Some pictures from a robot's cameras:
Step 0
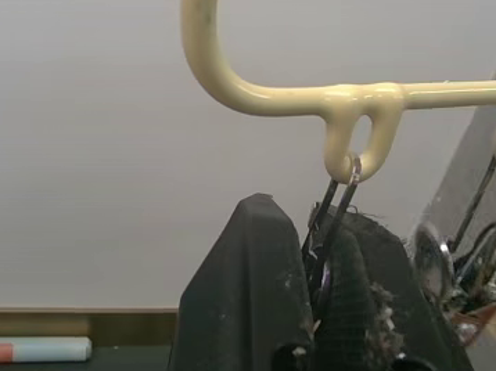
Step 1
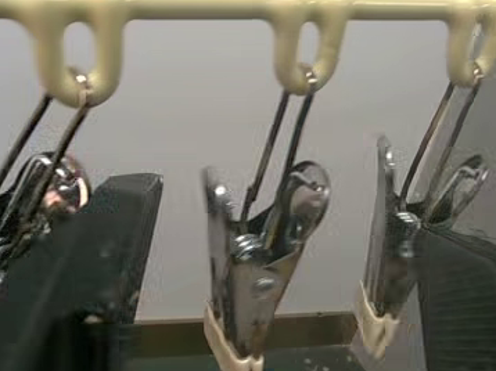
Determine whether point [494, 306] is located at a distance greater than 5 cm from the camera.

Yes

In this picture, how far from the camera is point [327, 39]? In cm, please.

14.3 cm

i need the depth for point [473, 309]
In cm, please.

8.0 cm

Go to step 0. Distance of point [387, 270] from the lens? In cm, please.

7.6 cm

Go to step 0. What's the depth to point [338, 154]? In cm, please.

10.4 cm

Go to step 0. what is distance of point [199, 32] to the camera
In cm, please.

8.6 cm

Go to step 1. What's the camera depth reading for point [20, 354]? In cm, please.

6.7 cm

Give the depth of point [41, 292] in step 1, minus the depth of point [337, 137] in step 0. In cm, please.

-3.1 cm

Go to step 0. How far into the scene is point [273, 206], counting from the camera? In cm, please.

8.8 cm

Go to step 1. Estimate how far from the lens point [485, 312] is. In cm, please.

7.7 cm

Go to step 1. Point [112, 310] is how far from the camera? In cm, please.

6.9 cm

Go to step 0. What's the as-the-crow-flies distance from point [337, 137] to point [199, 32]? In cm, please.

3.3 cm

